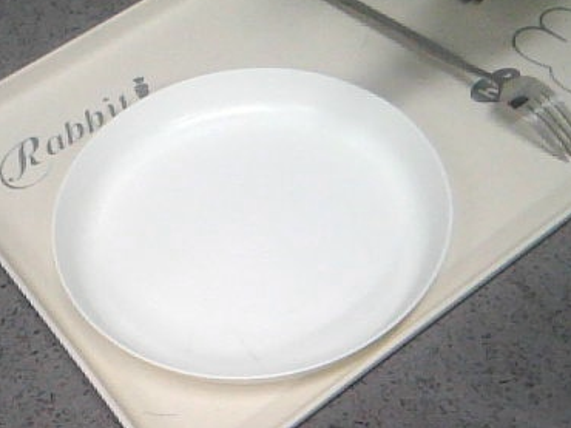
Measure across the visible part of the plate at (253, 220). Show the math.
True span ≈ 18.1 cm
Opposite edges: (54, 224), (451, 224)
Apparent span = 451 − 54 = 397 px
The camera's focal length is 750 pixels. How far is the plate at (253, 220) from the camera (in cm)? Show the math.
Depth = focal length × true span ÷ apparent span = 750 × 18.1 ÷ 397 = 34.2 cm
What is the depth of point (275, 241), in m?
0.356
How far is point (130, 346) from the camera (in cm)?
32.4
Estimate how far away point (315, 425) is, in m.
0.308
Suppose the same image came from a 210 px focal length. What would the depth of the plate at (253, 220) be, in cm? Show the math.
Depth = focal length × true span ÷ apparent span = 210 × 18.1 ÷ 397 = 9.6 cm
